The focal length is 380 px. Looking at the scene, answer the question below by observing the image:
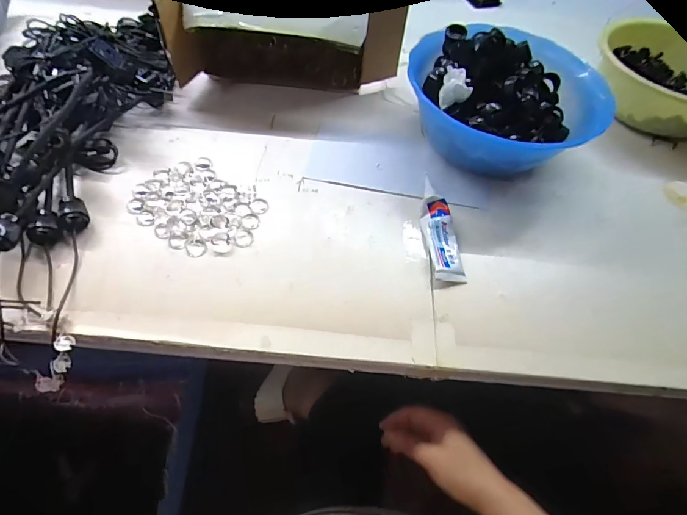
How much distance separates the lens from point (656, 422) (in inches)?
27.61

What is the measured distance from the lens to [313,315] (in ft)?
1.249

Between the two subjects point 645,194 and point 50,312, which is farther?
point 645,194

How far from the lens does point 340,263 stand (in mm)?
417

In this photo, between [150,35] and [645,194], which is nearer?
[645,194]

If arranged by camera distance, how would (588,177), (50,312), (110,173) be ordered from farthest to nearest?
(588,177) → (110,173) → (50,312)

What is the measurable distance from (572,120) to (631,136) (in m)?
0.157

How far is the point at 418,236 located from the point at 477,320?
0.113m

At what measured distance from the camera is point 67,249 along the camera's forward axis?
404 millimetres

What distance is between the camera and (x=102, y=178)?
464 mm

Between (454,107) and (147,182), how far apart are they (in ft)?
1.266

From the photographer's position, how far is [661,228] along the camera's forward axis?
41.6 cm

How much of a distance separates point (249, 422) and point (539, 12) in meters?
1.016

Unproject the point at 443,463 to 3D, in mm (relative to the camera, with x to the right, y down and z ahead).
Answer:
(98, 202, 369)

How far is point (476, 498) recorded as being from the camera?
35.1 centimetres

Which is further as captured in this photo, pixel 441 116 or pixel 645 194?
pixel 645 194

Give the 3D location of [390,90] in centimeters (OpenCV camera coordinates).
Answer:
(7.3, -25.9, 58.2)

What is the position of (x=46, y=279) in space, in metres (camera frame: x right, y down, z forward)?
(-0.301, 0.022, 0.380)

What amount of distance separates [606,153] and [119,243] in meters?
0.659

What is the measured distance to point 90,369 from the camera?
0.611 metres

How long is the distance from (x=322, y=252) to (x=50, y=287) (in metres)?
0.275

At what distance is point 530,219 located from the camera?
19.50 inches

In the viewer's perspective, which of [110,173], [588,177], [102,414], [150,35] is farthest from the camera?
[102,414]
